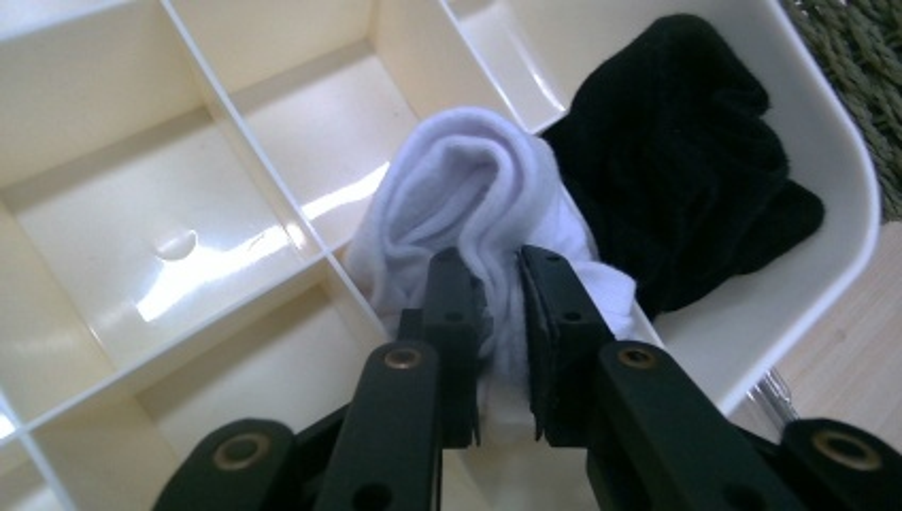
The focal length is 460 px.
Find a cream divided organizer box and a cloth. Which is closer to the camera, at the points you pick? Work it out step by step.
Cream divided organizer box: pixel (260, 120), depth ≈ 14.1 cm
Cloth: pixel (694, 205), depth ≈ 10.5 cm
Comparison: 10.5 < 14.1
Closer to the camera: cloth
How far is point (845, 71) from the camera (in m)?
0.156
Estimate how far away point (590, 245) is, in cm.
11.1
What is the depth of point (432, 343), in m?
0.069
